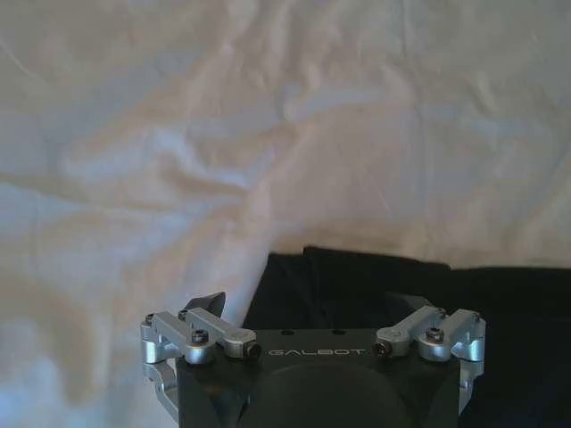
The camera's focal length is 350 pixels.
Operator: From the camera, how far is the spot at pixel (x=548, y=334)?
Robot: 9.6 inches
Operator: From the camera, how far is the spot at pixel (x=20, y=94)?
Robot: 10.3 inches
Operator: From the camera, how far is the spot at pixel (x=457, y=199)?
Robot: 12.0 inches
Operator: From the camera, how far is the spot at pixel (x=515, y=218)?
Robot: 12.0 inches
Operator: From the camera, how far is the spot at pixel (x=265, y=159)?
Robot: 11.4 inches
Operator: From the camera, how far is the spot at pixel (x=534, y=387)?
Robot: 8.9 inches
